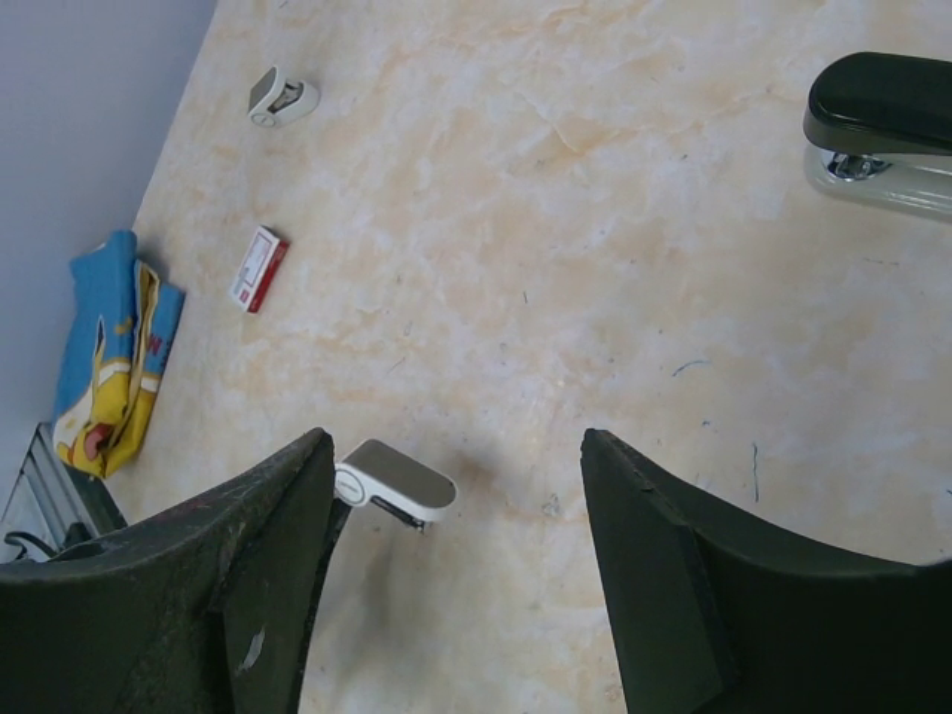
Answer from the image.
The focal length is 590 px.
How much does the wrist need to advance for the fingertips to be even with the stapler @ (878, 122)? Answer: 4.2 inches.
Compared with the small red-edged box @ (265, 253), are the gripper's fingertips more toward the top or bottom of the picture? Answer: Bottom.
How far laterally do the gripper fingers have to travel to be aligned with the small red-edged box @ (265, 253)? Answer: Left: 6.8 inches.
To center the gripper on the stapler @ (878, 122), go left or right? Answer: Right.
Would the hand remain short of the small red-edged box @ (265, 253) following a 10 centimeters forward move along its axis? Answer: Yep.
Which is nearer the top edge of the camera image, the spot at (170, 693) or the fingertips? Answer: The fingertips.
